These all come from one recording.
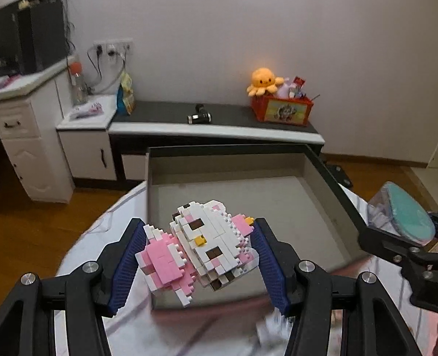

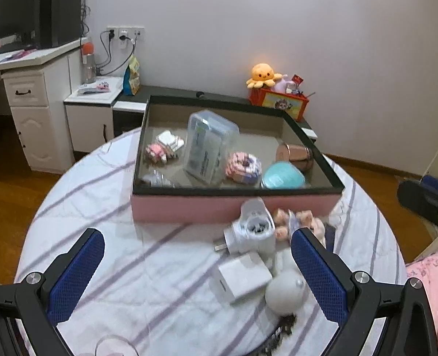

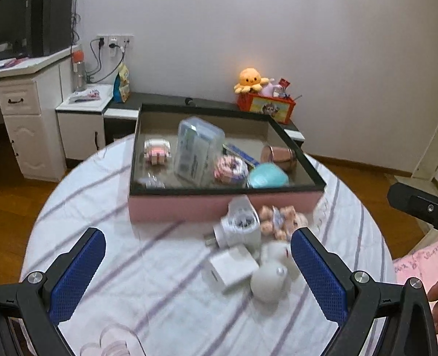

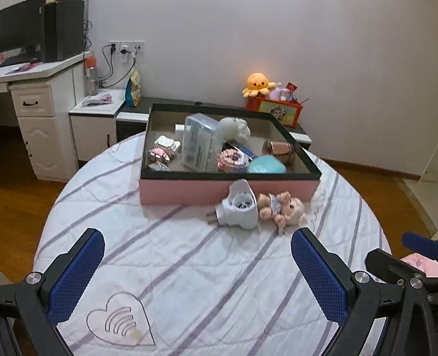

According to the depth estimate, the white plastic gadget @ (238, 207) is 302 mm from the camera.
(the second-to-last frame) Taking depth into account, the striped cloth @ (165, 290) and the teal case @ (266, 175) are 215 mm apart.
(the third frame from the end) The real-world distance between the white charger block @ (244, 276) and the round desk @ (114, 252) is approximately 136 mm.
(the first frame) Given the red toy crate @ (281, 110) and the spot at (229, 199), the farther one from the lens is the red toy crate @ (281, 110).
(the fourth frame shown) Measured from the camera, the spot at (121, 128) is 1169 mm away.
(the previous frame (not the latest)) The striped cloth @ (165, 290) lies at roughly 211 mm from the camera.
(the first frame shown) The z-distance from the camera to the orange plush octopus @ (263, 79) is 1126 mm.
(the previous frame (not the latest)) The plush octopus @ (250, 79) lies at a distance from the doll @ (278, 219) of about 1142 mm.
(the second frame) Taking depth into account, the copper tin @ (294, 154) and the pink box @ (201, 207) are 188 mm apart.
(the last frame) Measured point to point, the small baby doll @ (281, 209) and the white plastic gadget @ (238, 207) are 67 mm apart.
